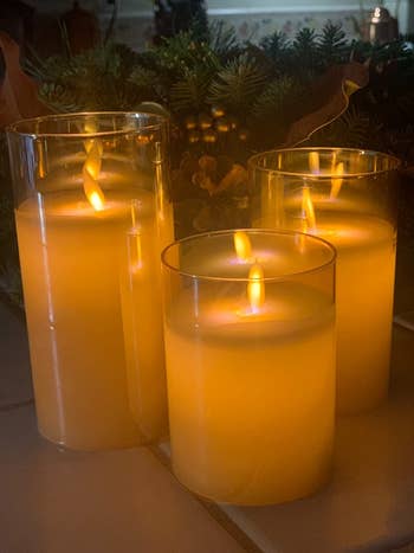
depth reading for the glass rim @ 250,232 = 557 millimetres.
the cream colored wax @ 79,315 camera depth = 562 millimetres.
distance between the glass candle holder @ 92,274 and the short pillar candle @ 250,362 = 90 millimetres.
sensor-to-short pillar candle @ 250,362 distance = 513 millimetres.
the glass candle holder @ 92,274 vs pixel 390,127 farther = Pixel 390,127.
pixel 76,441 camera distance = 579 millimetres.
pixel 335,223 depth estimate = 598 millimetres.
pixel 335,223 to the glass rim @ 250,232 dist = 59 millimetres.
